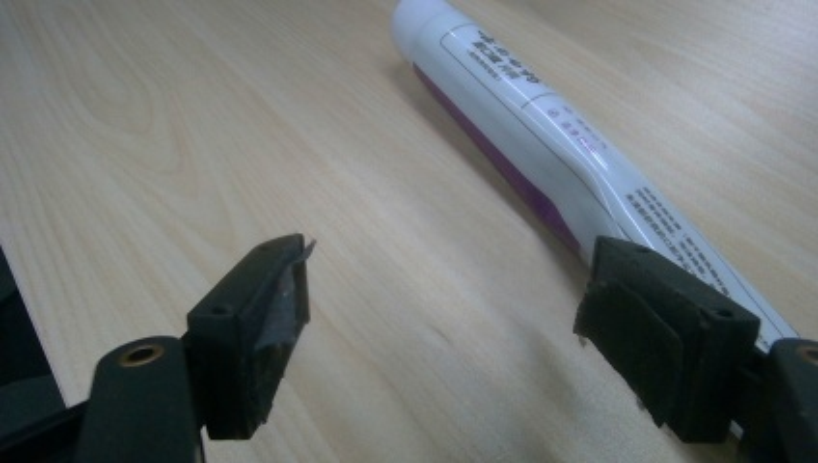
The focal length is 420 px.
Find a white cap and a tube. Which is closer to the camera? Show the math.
White cap: pixel (404, 24), depth: about 16.9 cm
Tube: pixel (589, 195), depth: about 12.4 cm
Compare the depths: 12.4 < 16.9
Answer: tube
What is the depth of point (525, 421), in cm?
11.7
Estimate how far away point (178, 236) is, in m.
0.15
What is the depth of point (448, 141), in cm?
16.9
